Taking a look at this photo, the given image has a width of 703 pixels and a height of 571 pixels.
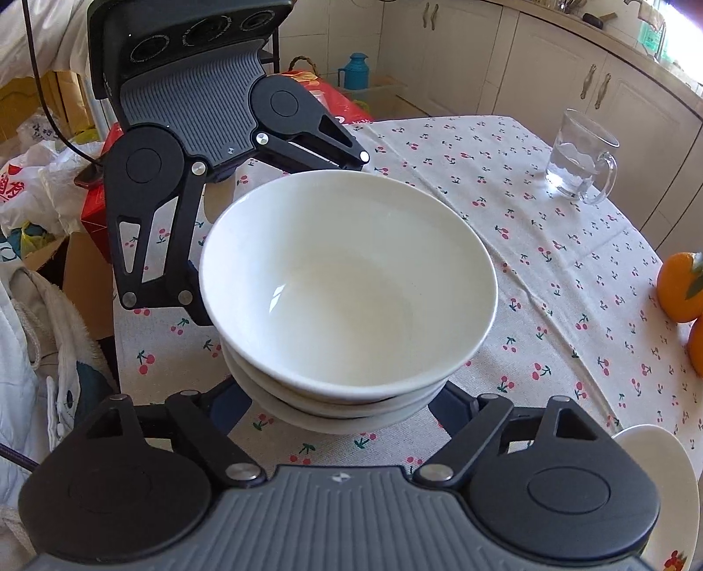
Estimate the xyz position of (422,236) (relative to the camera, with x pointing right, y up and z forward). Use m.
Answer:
(0.036, 0.029, 0.139)

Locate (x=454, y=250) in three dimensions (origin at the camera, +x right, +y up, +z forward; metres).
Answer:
(0.047, 0.021, 0.128)

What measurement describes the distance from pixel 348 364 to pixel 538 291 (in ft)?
0.642

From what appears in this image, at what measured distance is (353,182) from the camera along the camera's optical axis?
0.456 feet

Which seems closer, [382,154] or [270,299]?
[270,299]

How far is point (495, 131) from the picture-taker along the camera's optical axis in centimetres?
39.7

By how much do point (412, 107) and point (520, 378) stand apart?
1679 mm

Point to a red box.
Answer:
(100,197)

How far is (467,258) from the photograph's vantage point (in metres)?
0.123

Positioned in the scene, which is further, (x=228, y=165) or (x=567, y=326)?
(x=567, y=326)

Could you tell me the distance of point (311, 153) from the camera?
0.597 feet

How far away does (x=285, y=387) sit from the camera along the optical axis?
0.291ft

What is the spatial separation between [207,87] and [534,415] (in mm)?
195

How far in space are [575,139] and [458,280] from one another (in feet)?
1.036

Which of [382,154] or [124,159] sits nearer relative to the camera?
[124,159]

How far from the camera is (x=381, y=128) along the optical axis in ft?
1.195

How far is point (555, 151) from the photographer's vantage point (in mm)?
306

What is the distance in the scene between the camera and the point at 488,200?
29.5cm
